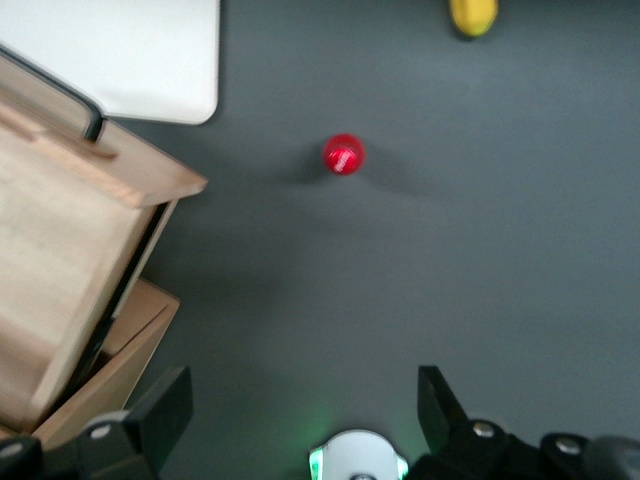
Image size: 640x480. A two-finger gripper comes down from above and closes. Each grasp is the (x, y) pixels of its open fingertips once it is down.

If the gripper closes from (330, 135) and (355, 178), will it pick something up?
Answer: Yes

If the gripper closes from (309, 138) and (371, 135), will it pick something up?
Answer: No

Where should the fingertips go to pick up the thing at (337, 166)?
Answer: [[317, 165], [367, 145]]

